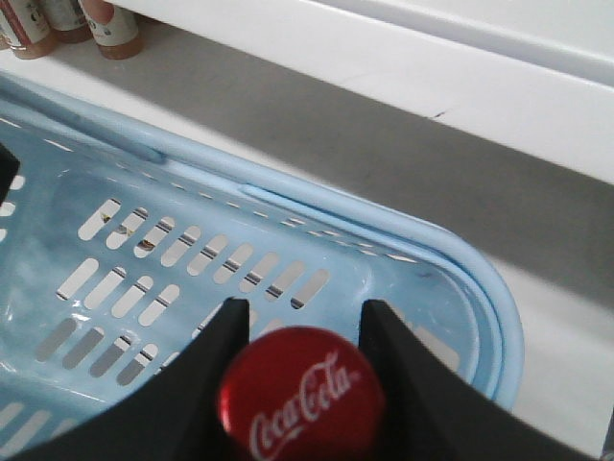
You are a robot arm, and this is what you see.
How big is the sideways gap from the hand to the light blue slotted plastic basket, and which way?
Something like 5in left.
How far does the TCP still need to travel forward to reach the level of the light blue slotted plastic basket?
Approx. 9in.
